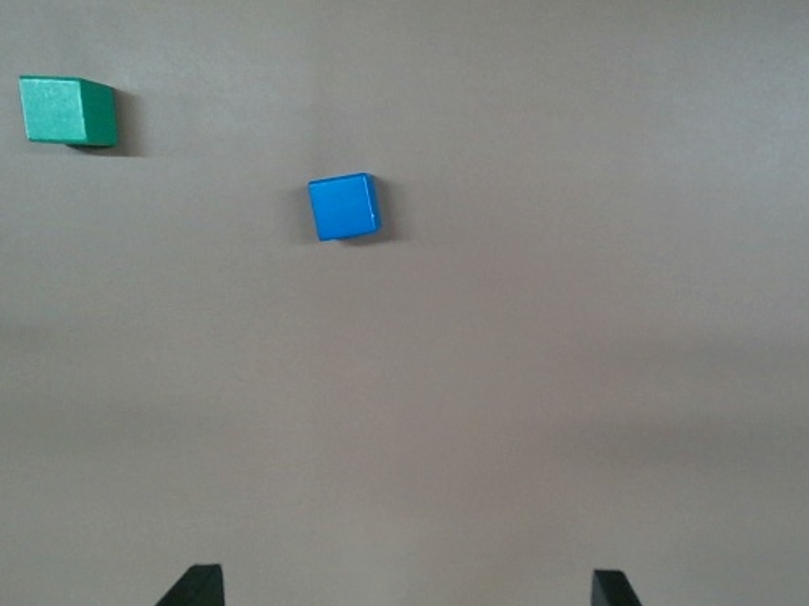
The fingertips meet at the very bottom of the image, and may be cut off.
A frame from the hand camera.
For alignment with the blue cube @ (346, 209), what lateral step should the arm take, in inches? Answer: 3.0 inches left
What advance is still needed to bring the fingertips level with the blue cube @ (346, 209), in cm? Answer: 37.6 centimeters
